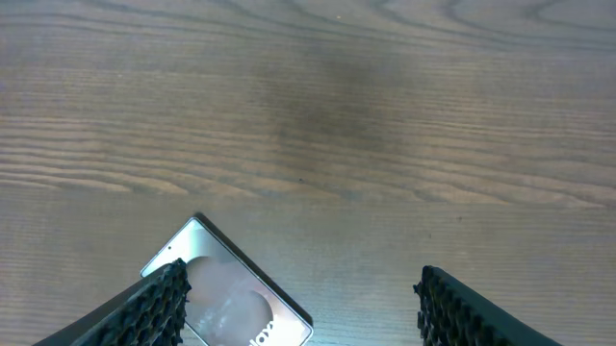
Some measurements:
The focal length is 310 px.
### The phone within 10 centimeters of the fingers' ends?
no

